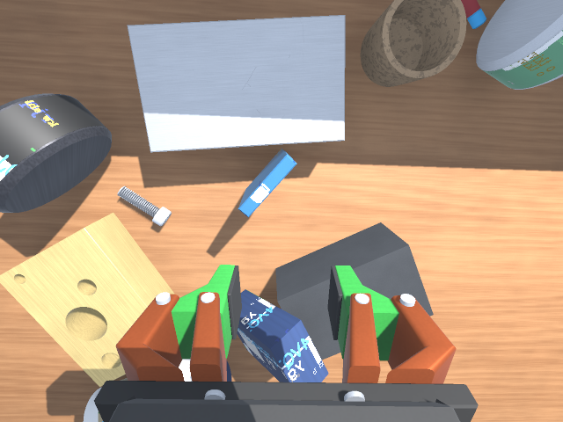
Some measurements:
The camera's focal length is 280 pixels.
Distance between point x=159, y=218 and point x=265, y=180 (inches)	4.4 in
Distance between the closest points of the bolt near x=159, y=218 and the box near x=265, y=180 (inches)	2.7 in
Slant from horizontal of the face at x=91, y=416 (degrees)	48°
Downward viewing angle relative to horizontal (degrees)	74°
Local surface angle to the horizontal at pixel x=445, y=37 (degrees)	89°
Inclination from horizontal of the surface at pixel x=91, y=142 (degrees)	90°
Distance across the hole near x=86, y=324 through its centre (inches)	1.3 in
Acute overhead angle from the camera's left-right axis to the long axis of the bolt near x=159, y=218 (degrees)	37°
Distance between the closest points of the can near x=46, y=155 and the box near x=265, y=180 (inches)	4.1 in
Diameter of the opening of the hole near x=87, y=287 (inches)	0.6 in
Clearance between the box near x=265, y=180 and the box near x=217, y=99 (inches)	0.2 in
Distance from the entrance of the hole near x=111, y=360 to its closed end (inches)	0.2 in
